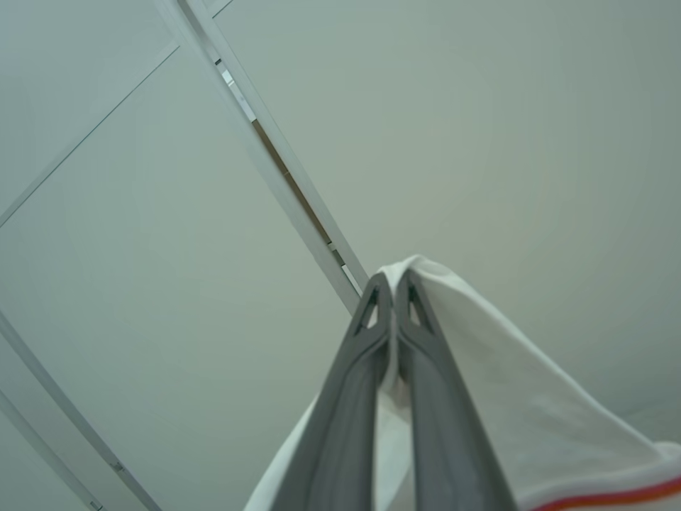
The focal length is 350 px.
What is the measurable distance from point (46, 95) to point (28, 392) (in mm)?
863

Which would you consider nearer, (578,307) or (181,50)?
(578,307)

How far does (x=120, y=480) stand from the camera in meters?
1.12

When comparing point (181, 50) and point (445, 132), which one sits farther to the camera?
point (181, 50)

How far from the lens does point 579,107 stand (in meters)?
0.56

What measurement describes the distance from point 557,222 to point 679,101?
0.899ft

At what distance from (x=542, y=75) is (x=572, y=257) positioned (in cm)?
33.5

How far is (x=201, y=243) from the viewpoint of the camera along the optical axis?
2.711 ft

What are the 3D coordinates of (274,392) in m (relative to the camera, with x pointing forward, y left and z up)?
(0.890, 0.161, -0.340)

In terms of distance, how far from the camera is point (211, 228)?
2.655ft

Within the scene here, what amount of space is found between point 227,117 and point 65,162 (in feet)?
1.42

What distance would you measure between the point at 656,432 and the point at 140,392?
1134 millimetres

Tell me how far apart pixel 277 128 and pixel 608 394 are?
0.87 meters

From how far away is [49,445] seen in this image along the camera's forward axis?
1155 mm

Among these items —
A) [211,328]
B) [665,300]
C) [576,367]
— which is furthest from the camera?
[211,328]

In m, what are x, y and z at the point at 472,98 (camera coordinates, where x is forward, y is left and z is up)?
(0.605, -0.237, 0.285)

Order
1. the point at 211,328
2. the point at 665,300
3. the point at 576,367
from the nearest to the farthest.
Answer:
the point at 665,300
the point at 576,367
the point at 211,328

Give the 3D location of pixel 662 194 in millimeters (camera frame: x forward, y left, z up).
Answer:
(545, -565, 107)

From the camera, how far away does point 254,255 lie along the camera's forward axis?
80.1 cm

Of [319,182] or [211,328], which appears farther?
[211,328]

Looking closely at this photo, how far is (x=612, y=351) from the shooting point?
25.03 inches

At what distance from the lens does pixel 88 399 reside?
3.504 ft

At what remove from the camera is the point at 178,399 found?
3.215ft
